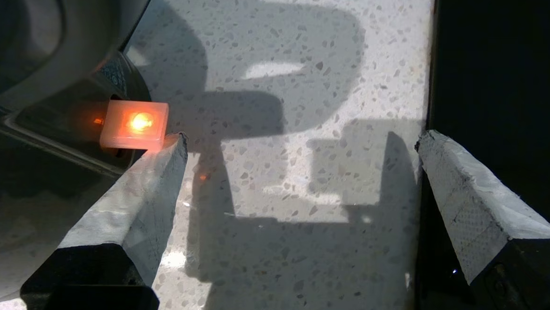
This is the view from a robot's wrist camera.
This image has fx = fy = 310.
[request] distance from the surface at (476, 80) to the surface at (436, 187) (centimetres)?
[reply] 8.5 cm
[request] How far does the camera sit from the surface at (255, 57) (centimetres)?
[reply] 17.8 cm
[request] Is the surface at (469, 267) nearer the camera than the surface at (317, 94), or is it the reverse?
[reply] The surface at (469, 267)
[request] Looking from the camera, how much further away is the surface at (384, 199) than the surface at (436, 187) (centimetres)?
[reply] 3.2 cm
